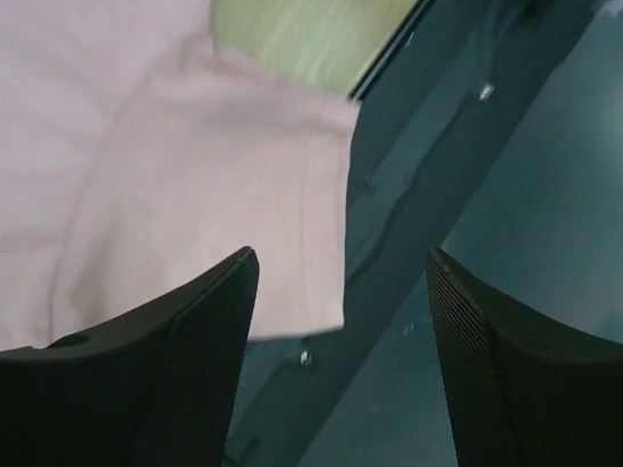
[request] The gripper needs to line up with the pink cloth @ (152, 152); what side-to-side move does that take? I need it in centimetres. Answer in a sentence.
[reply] The lateral move that lines the hand up with the pink cloth @ (152, 152) is 11.0cm left.
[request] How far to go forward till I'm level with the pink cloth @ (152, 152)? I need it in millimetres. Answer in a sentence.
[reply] The forward distance from the fingertips along the approach axis to the pink cloth @ (152, 152) is 100mm.
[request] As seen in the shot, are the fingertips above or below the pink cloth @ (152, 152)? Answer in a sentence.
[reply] The fingertips appear below the pink cloth @ (152, 152) in the shot.
